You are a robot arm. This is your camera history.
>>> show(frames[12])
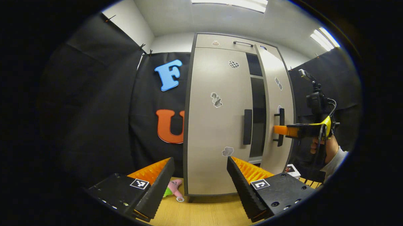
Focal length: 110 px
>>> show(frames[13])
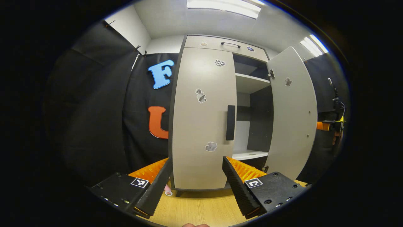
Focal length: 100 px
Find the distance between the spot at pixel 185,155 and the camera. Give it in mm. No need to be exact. 353
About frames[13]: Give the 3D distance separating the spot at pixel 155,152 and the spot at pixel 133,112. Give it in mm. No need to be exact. 462
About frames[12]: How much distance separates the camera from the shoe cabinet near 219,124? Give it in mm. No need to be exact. 365
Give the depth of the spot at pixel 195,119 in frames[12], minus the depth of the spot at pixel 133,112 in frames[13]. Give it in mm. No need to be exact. -387
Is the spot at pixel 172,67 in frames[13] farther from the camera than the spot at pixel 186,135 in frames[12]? Yep
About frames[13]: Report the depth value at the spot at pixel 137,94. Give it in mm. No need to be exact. 769
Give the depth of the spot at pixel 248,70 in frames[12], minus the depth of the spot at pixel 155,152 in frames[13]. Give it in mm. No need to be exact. -413
